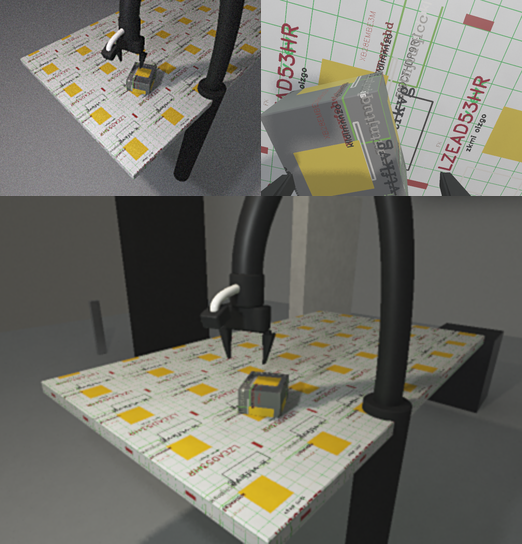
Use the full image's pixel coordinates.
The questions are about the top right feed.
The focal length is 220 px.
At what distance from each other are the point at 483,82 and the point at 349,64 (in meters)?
0.112

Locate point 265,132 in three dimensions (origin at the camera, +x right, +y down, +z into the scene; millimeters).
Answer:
(-115, 31, 204)

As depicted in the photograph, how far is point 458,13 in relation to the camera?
16.6 cm

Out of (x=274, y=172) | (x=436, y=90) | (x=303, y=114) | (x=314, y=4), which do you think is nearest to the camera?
(x=303, y=114)

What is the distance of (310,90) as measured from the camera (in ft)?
0.578

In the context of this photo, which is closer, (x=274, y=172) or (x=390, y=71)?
(x=390, y=71)

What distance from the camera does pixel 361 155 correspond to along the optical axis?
0.498ft

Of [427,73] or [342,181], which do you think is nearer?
[342,181]

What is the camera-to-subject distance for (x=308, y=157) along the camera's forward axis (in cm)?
15.3

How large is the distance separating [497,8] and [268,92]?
0.640ft

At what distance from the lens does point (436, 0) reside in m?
0.163

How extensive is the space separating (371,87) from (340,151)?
4.8 cm

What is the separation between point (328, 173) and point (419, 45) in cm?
11.7

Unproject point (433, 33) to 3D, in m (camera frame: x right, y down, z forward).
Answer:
(0.032, -0.049, 0.172)

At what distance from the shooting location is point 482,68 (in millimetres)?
181

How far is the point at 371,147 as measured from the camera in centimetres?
15.0

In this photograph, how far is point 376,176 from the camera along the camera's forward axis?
158 mm

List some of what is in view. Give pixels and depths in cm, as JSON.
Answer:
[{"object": "box", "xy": [339, 140], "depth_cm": 14.8}]
